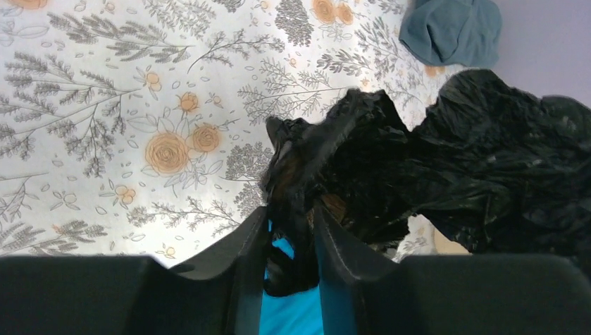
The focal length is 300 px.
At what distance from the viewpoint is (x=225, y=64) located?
32.7cm

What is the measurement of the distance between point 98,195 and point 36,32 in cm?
13.5

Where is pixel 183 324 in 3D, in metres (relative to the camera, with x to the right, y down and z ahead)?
(-0.017, 0.024, 0.045)

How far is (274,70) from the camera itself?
0.363 m

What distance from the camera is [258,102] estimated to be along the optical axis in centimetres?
34.9

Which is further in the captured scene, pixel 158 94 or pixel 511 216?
pixel 158 94

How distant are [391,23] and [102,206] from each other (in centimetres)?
48.9

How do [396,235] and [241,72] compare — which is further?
[241,72]

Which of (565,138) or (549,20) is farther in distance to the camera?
(549,20)

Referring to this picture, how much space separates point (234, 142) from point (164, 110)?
76 mm

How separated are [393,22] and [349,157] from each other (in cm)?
43.7

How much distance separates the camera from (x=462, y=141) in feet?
0.538

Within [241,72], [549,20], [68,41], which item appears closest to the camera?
[68,41]

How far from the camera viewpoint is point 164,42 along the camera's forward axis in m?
0.291

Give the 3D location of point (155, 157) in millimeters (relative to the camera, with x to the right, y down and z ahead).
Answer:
(-131, -9, 282)

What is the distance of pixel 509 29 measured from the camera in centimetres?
72.2

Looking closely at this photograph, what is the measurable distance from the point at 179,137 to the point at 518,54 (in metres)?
0.805

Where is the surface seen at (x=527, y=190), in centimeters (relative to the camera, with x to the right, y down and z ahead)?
(11.5, 1.2, 14.7)

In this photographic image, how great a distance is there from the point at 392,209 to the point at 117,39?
0.272m

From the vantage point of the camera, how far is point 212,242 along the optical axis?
1.015 ft

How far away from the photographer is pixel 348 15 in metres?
0.443

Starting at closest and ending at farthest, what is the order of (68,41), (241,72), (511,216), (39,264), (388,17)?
(39,264)
(511,216)
(68,41)
(241,72)
(388,17)

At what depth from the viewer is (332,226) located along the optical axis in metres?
0.114
